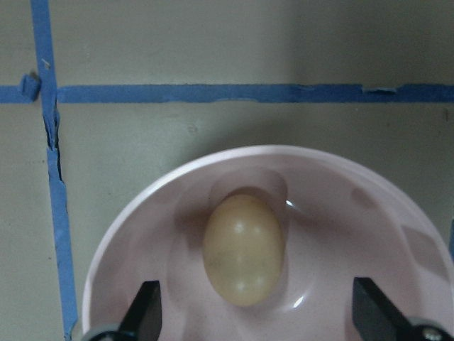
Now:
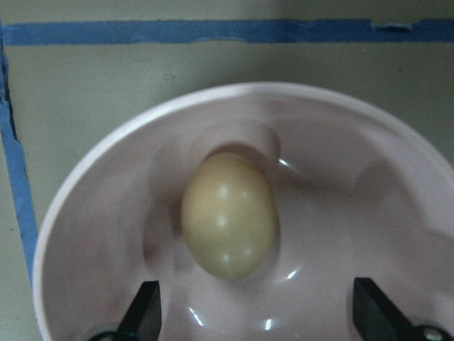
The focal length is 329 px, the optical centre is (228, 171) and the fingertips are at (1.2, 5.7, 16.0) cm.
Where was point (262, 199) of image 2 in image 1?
[272, 234]
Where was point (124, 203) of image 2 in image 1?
[153, 237]
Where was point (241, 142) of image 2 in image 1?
[254, 185]
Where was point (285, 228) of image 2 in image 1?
[292, 261]
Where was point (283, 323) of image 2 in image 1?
out of view
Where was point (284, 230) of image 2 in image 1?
[291, 262]
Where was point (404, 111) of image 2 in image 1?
[392, 159]
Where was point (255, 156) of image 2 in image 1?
[266, 197]
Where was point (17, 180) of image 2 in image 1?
[58, 215]
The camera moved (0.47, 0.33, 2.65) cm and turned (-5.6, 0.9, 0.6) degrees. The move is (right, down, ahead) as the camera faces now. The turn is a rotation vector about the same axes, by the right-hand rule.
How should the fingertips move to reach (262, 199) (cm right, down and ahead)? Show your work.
Same point in image 1: (272, 234)
Lens distortion: small
With the camera's turn undone = (272, 234) rotated by (5.6, -0.9, -0.6) degrees = (267, 201)
Parallax in x = 267 - 262 = 5 px, too small to triangulate
Depth by eye ≈ 13.9 cm
Right of the camera = (x - centre x) × depth / focal length = (262 - 228) × 13.9 / 329 = 1.4 cm
Down from the camera = (y - centre y) × depth / focal length = (199 - 171) × 13.9 / 329 = 1.2 cm
Offset = (right, down, depth) - fingertips = (1.4, 1.2, 13.9) - (1.2, 5.7, 16.0) = (0.2, -4.5, -2.1) cm
Between the fingers? no
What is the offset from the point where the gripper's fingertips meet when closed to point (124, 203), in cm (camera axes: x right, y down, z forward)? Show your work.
Same point in image 1: (153, 237)
Lens distortion: small
With the camera's turn undone = (153, 237) rotated by (5.6, -0.9, -0.6) degrees = (149, 205)
Parallax in x = 149 - 124 = 25 px
Pixels from centre = 149 - 228 = -79 px
Depth = (focal length × move right - pixels from centre × move ahead) / parallax = (329 × 0.47 - (-79) × 2.65) / 25 = (154.63 - (-209.35)) / 25 = 363.98 / 25 = 14.6 cm
Right of the camera = (x - centre x) × depth / focal length = (124 - 228) × 14.6 / 329 = -4.6 cm
Down from the camera = (y - centre y) × depth / focal length = (203 - 171) × 14.6 / 329 = 1.4 cm
Offset = (right, down, depth) - fingertips = (-4.6, 1.4, 14.6) - (1.2, 5.7, 16.0) = (-5.8, -4.3, -1.4) cm
Between the fingers? no
